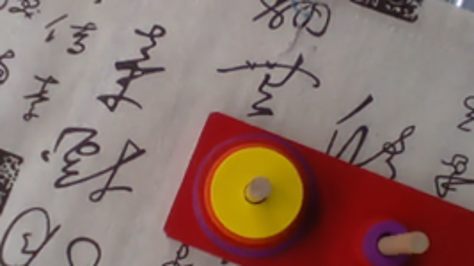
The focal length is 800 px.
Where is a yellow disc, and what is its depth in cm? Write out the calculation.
Pixel: (256, 222)
Endpoints: (257, 146), (257, 240)
Apparent span = 240 - 146 = 94 px
Real span ~ 3.7 cm
Distance from the camera = focal length * real span / apparent span = 800 * 3.7 / 94 = 31.5 cm
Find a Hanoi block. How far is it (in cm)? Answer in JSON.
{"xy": [295, 224], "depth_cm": 31.8}
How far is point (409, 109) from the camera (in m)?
0.36
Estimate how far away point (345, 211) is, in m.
0.34
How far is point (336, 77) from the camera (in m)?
0.36
